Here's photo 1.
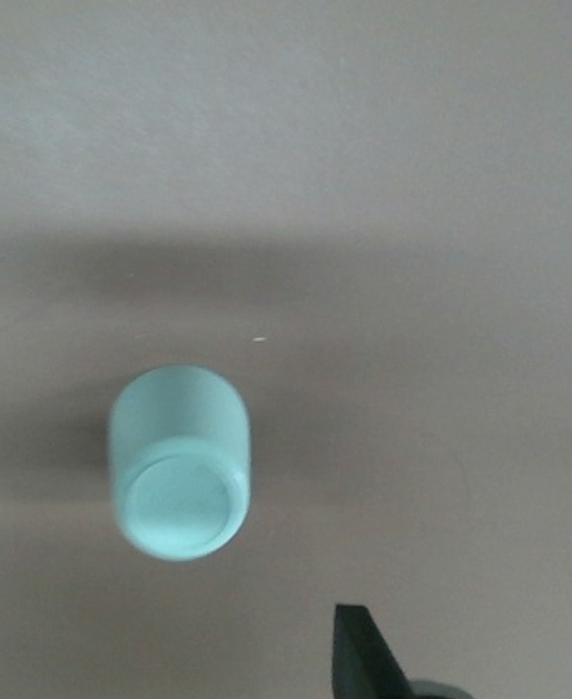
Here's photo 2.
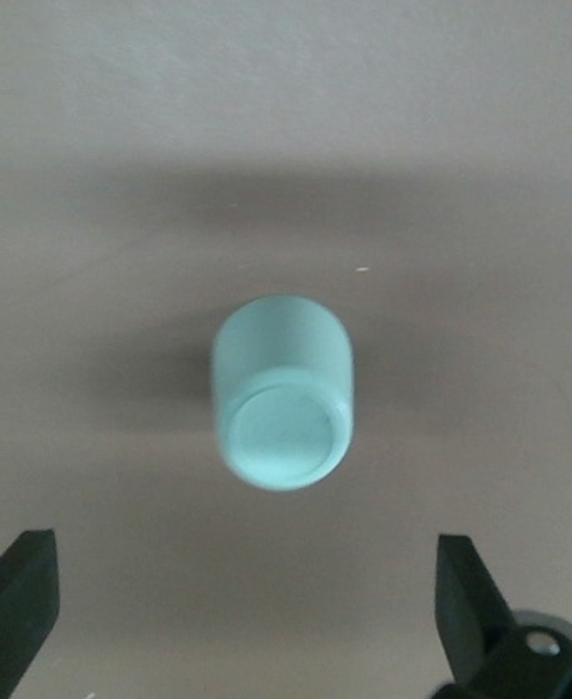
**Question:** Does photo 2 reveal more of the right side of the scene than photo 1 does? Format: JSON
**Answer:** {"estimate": "no"}

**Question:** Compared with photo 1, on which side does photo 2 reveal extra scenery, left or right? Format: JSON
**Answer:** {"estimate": "left"}

